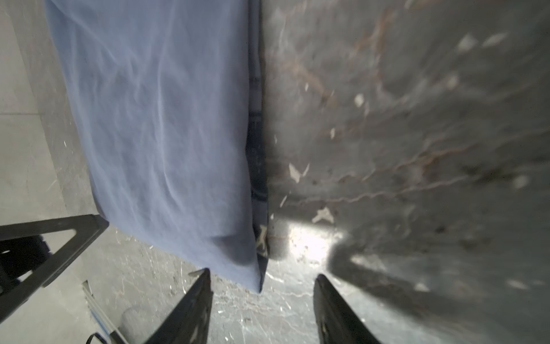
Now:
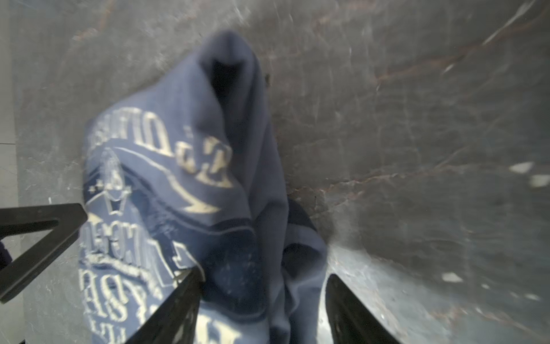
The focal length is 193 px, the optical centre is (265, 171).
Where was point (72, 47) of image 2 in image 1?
out of view
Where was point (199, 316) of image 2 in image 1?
moved
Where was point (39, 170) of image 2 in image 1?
[55, 119]
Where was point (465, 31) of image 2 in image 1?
out of view
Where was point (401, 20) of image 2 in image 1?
out of view
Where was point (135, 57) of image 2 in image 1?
out of view
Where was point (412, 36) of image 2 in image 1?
out of view
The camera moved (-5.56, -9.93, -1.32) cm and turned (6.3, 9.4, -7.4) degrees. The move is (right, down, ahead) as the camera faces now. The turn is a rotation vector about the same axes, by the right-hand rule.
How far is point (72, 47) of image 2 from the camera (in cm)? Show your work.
Same point in image 1: out of view, so can't triangulate
Depth by eye ≈ 22.7 cm
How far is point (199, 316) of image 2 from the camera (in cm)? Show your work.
Same point in image 1: it moved, so can't triangulate
Depth by eye ≈ 8.7 cm
